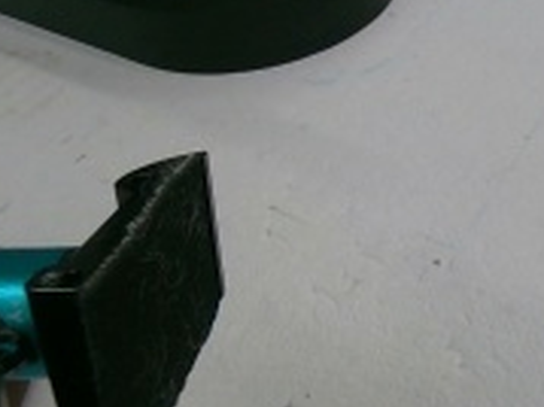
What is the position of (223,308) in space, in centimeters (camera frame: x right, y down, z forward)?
(-1.4, 3.2, 20.5)

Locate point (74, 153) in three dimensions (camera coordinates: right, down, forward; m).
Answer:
(-0.073, -0.019, 0.272)

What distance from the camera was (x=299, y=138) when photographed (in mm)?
254

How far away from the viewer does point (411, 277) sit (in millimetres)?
197

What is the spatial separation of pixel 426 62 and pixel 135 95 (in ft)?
0.402

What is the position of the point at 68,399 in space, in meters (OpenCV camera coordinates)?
(-0.022, 0.022, 0.079)

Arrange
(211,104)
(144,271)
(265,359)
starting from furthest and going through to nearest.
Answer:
(211,104) > (265,359) > (144,271)

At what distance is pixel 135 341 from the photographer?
0.283 ft

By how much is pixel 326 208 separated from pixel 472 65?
95mm

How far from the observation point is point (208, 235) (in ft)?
0.364

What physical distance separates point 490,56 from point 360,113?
0.064 m

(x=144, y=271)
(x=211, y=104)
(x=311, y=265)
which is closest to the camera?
(x=144, y=271)

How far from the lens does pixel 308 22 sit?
0.280 metres

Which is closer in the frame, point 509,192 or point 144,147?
point 509,192

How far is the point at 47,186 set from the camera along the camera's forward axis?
0.859 feet

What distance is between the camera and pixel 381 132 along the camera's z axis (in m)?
0.246

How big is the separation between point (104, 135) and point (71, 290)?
0.209 metres

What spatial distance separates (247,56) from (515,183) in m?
0.128

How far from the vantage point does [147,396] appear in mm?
88

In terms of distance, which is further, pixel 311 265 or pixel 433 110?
pixel 433 110

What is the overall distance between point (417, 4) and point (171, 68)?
0.115 meters

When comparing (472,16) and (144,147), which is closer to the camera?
(144,147)

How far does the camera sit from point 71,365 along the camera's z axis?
78 millimetres
